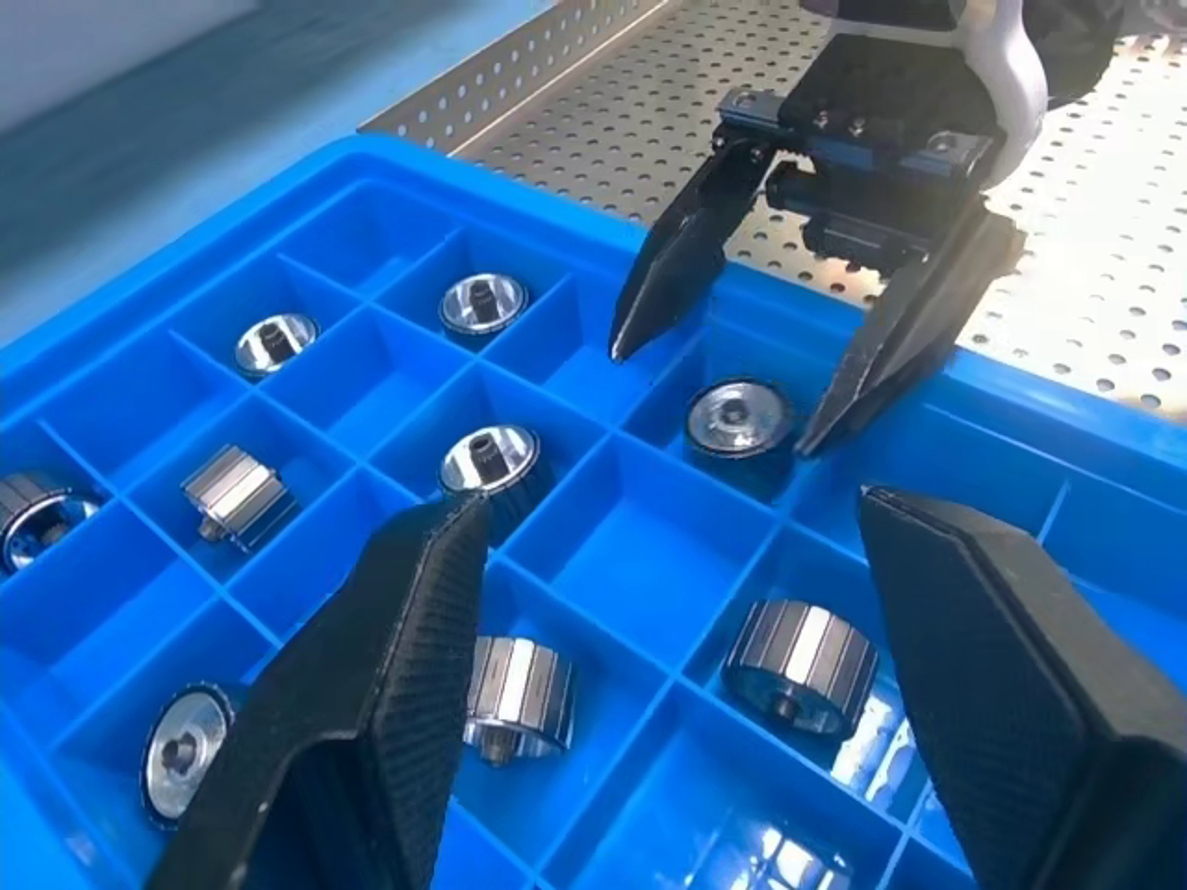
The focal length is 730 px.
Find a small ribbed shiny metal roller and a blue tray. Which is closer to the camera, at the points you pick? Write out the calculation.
Small ribbed shiny metal roller: at (802, 666), depth ≈ 17.3 cm
Blue tray: at (637, 570), depth ≈ 22.0 cm
Depths: 17.3 < 22.0
Closer: small ribbed shiny metal roller
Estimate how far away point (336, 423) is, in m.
0.268
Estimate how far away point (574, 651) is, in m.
0.200
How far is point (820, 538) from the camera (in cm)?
19.0
